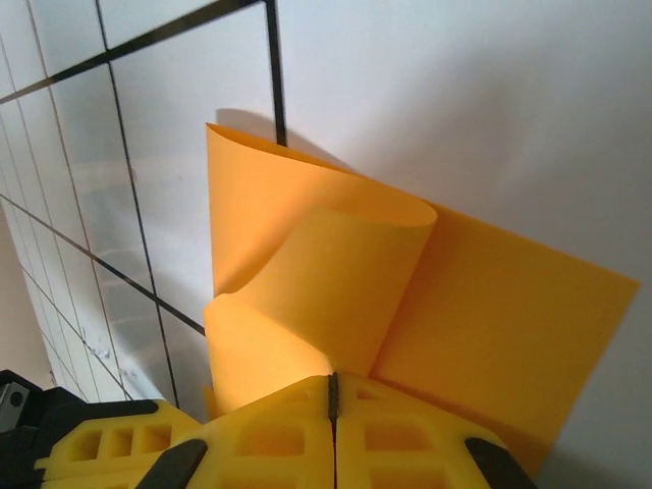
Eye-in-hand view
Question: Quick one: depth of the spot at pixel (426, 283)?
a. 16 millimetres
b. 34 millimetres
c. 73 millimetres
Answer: c

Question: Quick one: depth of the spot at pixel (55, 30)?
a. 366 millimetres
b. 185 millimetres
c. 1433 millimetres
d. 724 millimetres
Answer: b

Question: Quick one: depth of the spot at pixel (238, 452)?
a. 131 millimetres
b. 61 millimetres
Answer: b

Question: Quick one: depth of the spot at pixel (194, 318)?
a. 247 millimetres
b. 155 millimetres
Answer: b

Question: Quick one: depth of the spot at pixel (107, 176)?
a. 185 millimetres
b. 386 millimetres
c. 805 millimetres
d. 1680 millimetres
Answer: a

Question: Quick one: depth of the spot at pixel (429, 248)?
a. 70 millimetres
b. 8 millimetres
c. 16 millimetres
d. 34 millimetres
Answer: a

